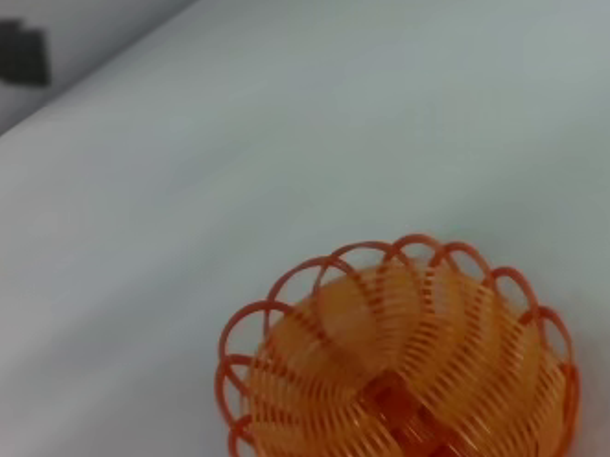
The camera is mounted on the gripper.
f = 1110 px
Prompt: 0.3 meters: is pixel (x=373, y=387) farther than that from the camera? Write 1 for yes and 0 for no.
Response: 1

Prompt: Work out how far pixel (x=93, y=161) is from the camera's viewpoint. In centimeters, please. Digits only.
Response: 76.8

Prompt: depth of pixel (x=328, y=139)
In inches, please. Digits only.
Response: 25.4

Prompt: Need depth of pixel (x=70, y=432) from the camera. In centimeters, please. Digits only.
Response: 56.2

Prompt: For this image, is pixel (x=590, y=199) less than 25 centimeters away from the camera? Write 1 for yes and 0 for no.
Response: 0

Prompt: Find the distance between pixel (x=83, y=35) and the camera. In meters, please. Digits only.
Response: 0.875

